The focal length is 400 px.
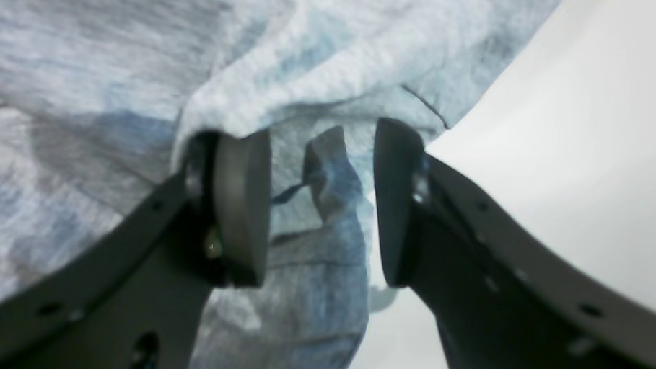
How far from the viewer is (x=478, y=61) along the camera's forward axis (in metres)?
0.125

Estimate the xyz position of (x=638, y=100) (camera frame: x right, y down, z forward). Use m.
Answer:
(0.161, -0.044, 0.197)

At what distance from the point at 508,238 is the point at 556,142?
0.489 feet

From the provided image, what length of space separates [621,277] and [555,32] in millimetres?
162

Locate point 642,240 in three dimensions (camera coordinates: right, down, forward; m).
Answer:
(0.190, 0.034, 0.232)

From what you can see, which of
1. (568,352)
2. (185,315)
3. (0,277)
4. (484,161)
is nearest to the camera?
(568,352)

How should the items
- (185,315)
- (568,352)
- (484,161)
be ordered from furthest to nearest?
(484,161), (185,315), (568,352)

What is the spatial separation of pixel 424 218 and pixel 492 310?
24mm

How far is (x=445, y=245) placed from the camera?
0.254ft

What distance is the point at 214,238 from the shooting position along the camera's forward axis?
8.7 cm

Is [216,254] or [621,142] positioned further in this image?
[621,142]

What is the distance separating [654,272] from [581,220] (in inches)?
3.44

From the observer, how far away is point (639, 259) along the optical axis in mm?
236

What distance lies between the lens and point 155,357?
0.241 ft

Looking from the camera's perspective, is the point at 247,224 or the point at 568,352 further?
the point at 247,224

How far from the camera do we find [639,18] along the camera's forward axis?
0.181m

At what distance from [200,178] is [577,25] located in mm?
179

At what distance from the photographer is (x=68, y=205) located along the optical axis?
120 millimetres

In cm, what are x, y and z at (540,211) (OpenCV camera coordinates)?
(10.9, 1.4, 19.9)

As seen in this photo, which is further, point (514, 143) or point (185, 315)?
point (514, 143)

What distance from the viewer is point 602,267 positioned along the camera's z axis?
22.7cm

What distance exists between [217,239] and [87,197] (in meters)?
0.059

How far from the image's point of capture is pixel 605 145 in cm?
19.9
